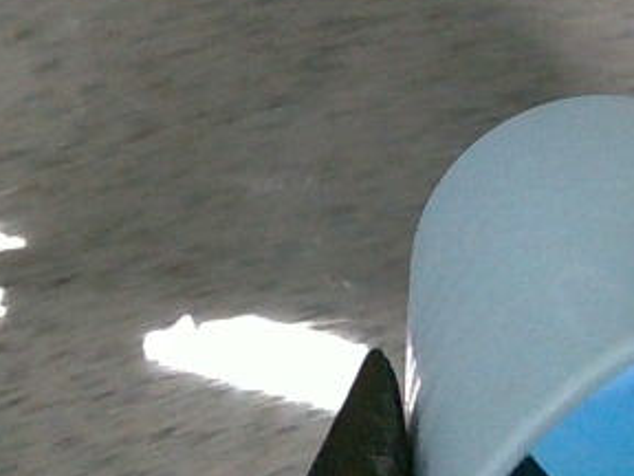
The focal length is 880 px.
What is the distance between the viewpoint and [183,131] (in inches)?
6.35

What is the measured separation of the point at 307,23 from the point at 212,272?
0.050 meters

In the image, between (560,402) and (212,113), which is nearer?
(560,402)

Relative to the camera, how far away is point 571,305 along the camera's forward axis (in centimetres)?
7.8

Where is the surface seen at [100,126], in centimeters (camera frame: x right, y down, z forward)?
(-3.9, -2.0, 15.7)

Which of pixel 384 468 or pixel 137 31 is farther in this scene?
pixel 137 31

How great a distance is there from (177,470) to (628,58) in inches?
4.86

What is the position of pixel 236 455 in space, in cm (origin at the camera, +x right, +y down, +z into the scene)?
(-1.6, 4.3, 17.4)

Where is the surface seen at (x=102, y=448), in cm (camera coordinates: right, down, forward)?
(-4.1, 4.0, 16.7)

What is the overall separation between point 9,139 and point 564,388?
0.383ft

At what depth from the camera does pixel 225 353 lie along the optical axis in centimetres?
17.0

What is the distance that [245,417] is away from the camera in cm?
17.3

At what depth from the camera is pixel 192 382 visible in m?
0.169

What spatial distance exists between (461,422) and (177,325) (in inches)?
3.86

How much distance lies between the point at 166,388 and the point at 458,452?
0.104m

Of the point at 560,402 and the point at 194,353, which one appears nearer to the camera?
the point at 560,402

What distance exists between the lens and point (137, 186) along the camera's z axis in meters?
0.161

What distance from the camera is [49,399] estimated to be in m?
0.163

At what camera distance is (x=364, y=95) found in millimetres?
169

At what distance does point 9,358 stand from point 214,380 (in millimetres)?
38

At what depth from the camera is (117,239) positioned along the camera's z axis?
161 mm
